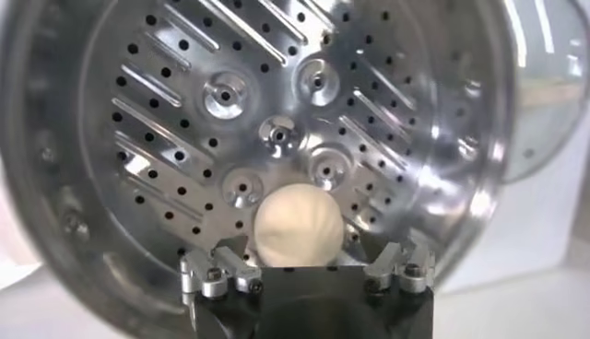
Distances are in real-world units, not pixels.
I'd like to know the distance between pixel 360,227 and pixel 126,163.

Somewhere around 0.205m.

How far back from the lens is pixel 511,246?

Its depth is about 0.562m.

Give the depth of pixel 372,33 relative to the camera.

Depth: 0.240m.

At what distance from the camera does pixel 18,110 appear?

0.146m or so.

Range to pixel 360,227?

About 0.286m.

